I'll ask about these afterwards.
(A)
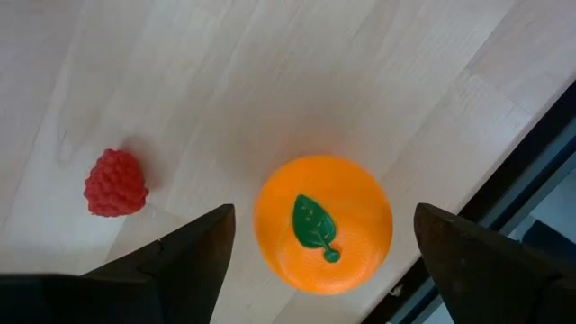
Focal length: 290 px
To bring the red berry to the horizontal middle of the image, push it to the right.
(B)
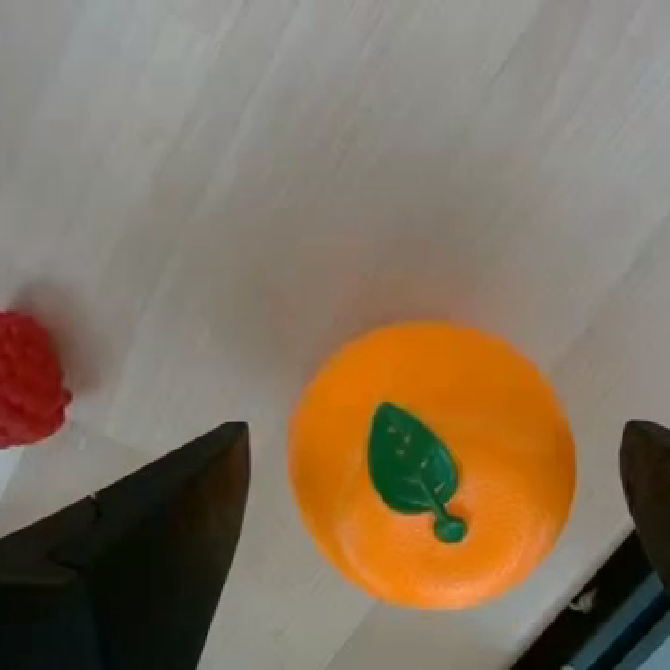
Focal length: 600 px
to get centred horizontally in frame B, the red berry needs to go right.
